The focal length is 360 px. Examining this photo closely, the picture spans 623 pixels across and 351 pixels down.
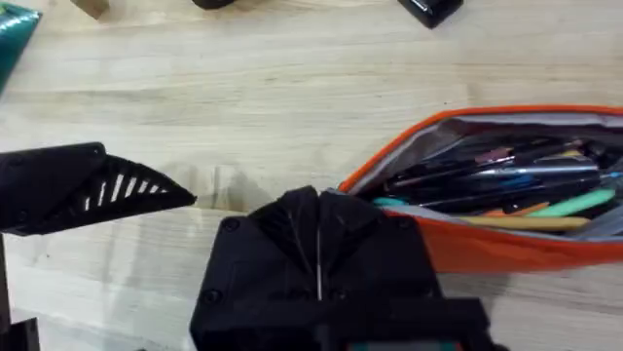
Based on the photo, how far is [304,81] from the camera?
37.7 cm

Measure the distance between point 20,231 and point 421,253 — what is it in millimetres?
198

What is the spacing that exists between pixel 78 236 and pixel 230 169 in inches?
8.19

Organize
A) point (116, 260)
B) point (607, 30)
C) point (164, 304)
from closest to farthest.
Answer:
point (607, 30)
point (164, 304)
point (116, 260)

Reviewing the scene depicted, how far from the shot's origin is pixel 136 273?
38.1 cm

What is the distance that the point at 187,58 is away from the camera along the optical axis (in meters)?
0.433

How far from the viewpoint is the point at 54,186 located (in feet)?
0.618

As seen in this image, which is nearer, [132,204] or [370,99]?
[132,204]

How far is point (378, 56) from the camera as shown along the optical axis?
1.174 feet

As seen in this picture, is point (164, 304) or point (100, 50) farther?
point (100, 50)

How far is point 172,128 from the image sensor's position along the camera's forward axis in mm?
414

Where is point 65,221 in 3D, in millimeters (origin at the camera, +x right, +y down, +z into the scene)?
(-138, 28, 196)

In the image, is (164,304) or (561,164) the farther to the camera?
(164,304)

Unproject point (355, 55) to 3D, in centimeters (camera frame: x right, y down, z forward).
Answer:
(4.1, -11.8, 36.6)

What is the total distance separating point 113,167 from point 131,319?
23.7cm

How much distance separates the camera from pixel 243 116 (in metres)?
0.389

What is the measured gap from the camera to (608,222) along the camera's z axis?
23.3 cm

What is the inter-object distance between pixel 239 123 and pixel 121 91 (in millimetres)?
185

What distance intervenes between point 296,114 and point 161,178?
0.578 ft

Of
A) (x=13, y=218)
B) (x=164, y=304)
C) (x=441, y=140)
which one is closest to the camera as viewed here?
(x=13, y=218)

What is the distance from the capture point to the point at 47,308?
1.330 ft

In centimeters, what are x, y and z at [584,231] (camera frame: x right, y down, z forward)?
(17.9, 4.1, 23.7)

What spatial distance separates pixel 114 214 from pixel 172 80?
0.858ft
